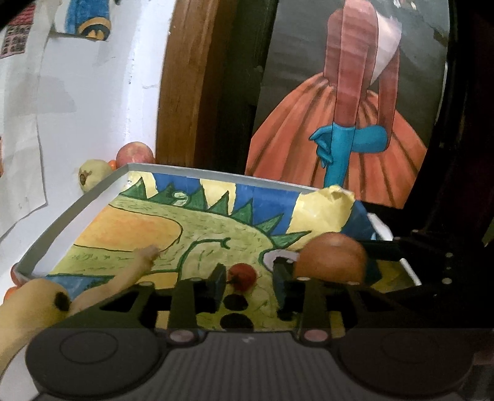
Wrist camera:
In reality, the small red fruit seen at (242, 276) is 2.5 cm wide.
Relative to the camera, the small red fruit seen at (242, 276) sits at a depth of 18.7 cm.
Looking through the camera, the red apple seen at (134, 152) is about 33.0 cm away.
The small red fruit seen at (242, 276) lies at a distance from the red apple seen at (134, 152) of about 27.6 cm.
